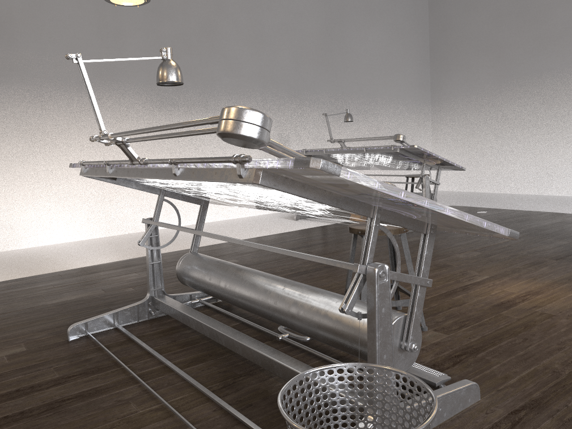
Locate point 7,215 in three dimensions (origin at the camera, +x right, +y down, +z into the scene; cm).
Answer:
(-297, 1, 535)

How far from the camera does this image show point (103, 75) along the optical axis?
5.83 meters

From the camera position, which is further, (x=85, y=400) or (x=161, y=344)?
(x=161, y=344)

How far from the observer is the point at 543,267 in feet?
11.9

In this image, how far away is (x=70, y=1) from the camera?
5.54m

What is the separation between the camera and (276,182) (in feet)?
4.30

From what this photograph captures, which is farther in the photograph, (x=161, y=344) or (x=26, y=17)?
(x=26, y=17)

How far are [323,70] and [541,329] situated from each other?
6.12m

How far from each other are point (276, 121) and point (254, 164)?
20.4 ft

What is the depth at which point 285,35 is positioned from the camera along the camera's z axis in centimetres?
736

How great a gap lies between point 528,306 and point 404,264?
3.85 ft

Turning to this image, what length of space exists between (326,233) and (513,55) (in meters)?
5.11

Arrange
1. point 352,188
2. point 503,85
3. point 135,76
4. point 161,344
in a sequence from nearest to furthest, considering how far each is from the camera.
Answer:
1. point 352,188
2. point 161,344
3. point 135,76
4. point 503,85

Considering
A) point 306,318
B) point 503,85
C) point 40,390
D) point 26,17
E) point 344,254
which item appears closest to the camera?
point 306,318

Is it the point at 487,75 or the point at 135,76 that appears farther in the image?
the point at 487,75

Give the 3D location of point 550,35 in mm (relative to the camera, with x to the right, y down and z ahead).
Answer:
(4108, -2769, 7644)

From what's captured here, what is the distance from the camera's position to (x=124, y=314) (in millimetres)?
2824

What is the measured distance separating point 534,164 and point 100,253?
266 inches

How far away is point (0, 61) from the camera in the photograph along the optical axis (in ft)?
17.0

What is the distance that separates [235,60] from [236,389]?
564 centimetres

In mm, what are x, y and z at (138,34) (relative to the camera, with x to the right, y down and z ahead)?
(-1809, -2196, 6031)

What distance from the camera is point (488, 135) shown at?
8.69 metres

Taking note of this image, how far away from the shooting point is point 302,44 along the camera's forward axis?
756 centimetres
